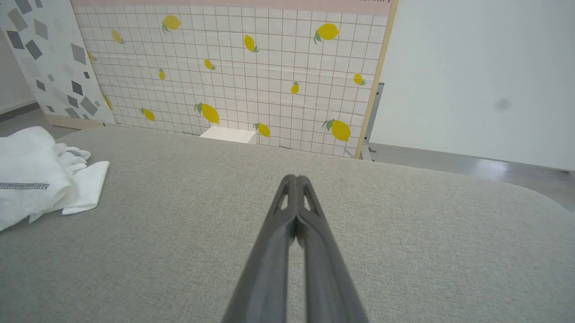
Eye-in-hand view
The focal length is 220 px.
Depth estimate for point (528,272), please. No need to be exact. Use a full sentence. In camera coordinates, point (528,272) has a depth of 247 millimeters.
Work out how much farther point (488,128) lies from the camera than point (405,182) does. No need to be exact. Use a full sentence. In this image, point (488,128) is behind point (405,182) by roughly 597 millimeters.
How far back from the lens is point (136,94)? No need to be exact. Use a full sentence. The distance between the lens and point (136,94) is 1066 millimeters.
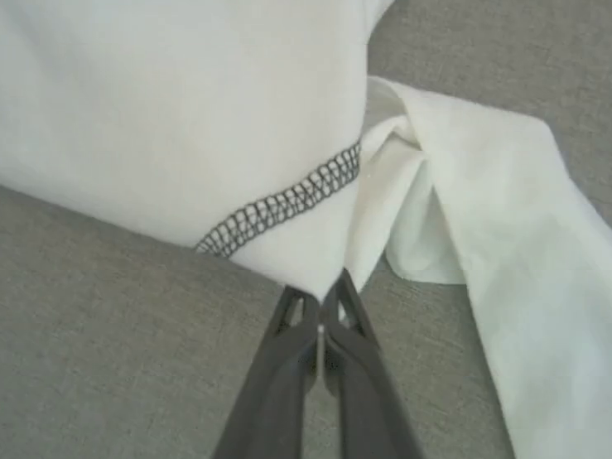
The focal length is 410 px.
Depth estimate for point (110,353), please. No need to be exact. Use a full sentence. In camera coordinates, point (110,353) has a depth of 162 millimeters.
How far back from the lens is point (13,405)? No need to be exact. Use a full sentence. The distance between the lens and point (13,405) is 166 millimeters.
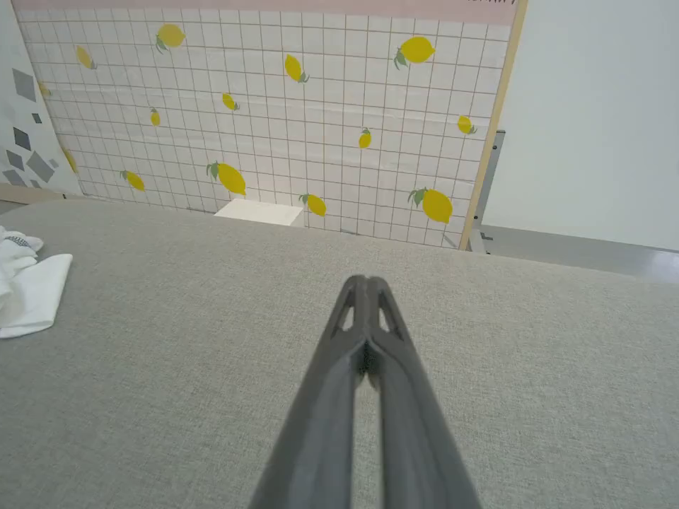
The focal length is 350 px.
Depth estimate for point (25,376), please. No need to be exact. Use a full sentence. In camera coordinates, point (25,376) has a depth of 264 millimeters.
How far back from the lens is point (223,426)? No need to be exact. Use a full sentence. The distance between the lens and point (223,426) is 235 millimeters.
